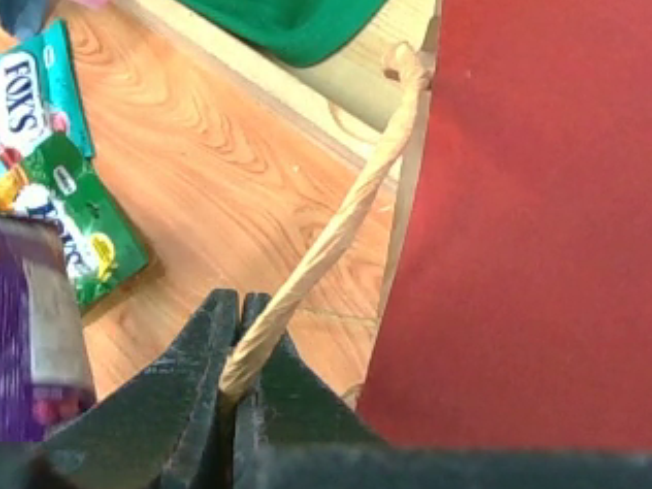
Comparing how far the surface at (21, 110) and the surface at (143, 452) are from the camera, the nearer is the surface at (143, 452).
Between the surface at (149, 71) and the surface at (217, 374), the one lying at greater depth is the surface at (149, 71).
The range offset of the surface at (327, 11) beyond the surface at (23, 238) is 10.6 cm.
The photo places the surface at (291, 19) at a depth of 49.7 cm.
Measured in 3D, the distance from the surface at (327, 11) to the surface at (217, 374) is 43.3 cm.
